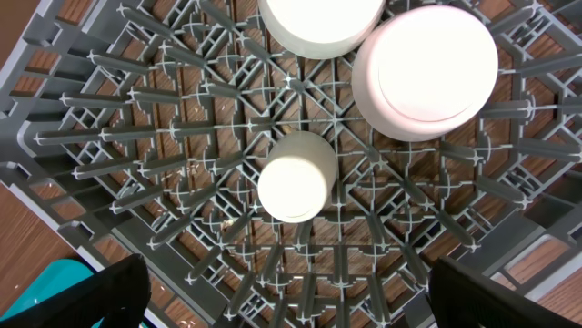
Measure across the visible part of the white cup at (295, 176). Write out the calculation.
Physical span ≈ 5.4 cm
Endpoints: (268, 164), (329, 191)
Apparent span = √((329 − 268)² + (191 − 164)²) = 67 px
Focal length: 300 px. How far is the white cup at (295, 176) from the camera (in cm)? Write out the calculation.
Distance from the camera = focal length × physical span ÷ apparent span = 300 × 5.4 ÷ 67 = 24.2 cm
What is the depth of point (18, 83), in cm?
30.9
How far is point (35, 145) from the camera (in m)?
0.35
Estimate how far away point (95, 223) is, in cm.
33.0
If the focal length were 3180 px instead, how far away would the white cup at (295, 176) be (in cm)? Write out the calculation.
Distance from the camera = focal length × physical span ÷ apparent span = 3180 × 5.4 ÷ 67 = 256.3 cm
